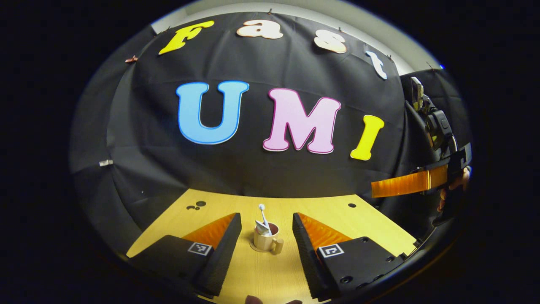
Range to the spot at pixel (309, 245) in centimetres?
7.7 cm
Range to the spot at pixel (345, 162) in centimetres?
69.6 cm
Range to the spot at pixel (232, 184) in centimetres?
71.6 cm
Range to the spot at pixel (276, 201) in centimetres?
71.5 cm
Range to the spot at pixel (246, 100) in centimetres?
53.2 cm
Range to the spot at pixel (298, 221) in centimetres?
12.3 cm
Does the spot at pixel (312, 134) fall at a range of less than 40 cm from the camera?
nope
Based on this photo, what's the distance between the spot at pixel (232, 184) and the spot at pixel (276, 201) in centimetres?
26.8 cm
